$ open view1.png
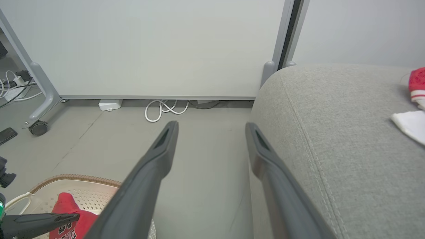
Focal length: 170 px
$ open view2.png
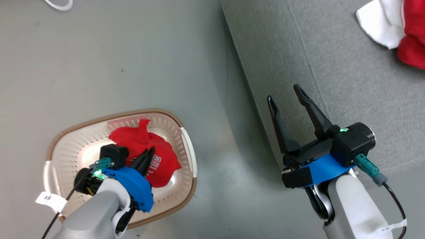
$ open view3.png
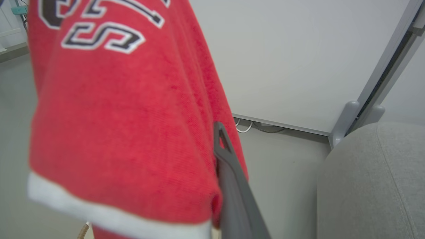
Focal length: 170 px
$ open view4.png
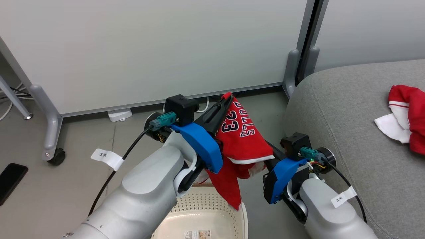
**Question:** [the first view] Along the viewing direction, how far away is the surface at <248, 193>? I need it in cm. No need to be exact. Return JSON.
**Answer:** {"answer_cm": 49}

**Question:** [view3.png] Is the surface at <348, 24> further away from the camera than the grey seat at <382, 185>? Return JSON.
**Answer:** {"answer": true}

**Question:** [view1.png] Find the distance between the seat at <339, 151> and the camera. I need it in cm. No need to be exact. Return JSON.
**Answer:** {"answer_cm": 18}

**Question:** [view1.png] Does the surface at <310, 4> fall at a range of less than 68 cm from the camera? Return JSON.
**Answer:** {"answer": true}

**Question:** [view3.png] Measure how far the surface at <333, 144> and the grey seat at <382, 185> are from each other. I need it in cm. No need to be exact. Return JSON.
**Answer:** {"answer_cm": 43}

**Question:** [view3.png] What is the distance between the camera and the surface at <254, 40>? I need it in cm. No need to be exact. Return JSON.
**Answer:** {"answer_cm": 56}

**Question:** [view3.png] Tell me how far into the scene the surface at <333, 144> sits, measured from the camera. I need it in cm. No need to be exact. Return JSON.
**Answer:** {"answer_cm": 63}

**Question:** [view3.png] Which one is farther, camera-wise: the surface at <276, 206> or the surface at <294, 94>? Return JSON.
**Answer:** {"answer": "surface at <294, 94>"}

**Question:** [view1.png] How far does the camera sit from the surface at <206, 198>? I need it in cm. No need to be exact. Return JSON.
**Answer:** {"answer_cm": 48}

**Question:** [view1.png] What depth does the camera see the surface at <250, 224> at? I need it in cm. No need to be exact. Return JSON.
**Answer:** {"answer_cm": 43}

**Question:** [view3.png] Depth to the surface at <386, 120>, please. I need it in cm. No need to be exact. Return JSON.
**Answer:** {"answer_cm": 56}

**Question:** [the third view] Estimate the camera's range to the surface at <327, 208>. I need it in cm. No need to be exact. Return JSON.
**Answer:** {"answer_cm": 35}

